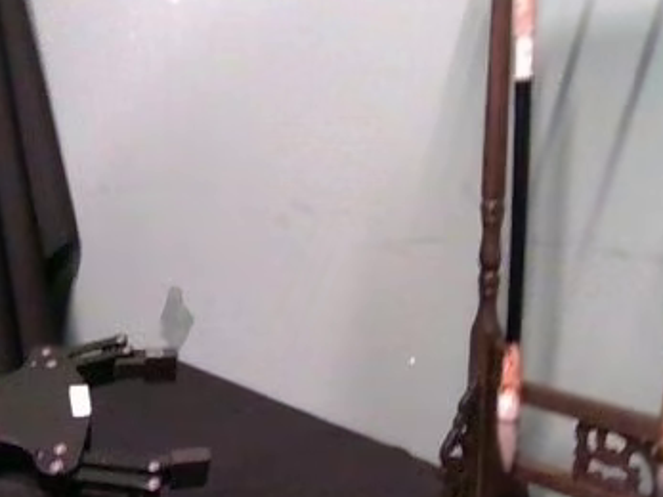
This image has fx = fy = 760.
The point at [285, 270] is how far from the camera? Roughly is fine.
about 67 centimetres
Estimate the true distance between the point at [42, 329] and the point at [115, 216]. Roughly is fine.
about 19 centimetres
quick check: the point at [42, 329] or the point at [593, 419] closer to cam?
the point at [593, 419]
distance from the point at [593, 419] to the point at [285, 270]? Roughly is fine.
about 33 centimetres
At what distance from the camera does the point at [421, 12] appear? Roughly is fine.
about 53 centimetres
